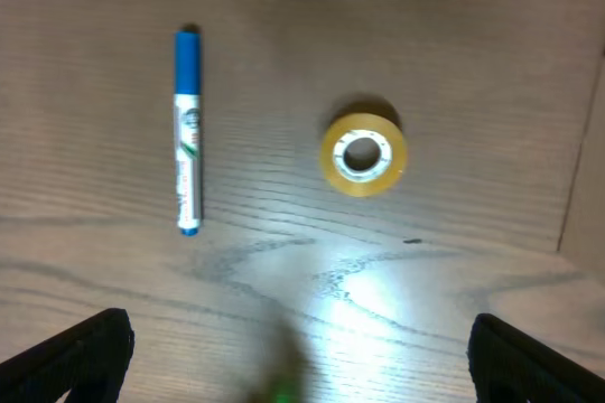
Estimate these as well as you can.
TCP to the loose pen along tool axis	7in.
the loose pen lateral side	Left.
